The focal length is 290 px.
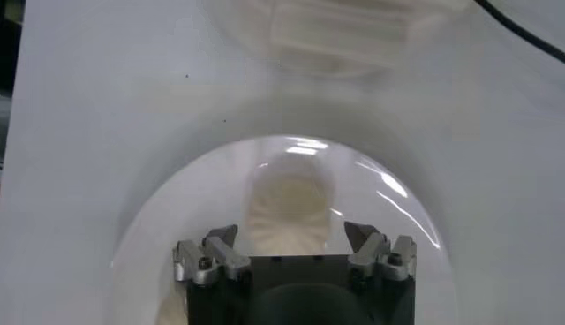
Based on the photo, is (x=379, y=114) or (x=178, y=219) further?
(x=379, y=114)

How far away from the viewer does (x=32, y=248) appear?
0.873 ft

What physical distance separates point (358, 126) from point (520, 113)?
0.191 metres

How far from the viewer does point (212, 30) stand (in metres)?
0.304

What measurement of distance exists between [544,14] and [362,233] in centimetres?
36.6

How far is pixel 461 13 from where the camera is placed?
334mm

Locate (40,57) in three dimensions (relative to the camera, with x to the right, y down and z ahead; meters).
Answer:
(-0.242, -0.109, 0.285)

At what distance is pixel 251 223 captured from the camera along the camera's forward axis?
0.888 feet

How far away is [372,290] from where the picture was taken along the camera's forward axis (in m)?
0.145

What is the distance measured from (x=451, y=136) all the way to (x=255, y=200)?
0.735 ft

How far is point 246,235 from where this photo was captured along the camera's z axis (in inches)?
10.86

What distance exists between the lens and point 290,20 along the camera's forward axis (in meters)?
0.170

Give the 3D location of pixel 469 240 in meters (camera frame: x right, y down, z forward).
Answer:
(0.196, 0.077, 0.306)

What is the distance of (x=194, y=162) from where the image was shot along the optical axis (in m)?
0.267

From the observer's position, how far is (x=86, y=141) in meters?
0.281

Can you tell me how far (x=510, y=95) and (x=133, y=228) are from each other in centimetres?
42.0

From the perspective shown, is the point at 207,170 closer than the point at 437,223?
Yes

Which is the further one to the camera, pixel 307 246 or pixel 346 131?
pixel 346 131

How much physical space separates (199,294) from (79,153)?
223 millimetres

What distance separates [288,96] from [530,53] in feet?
0.951

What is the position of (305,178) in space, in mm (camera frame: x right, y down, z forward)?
(21, 11, 283)
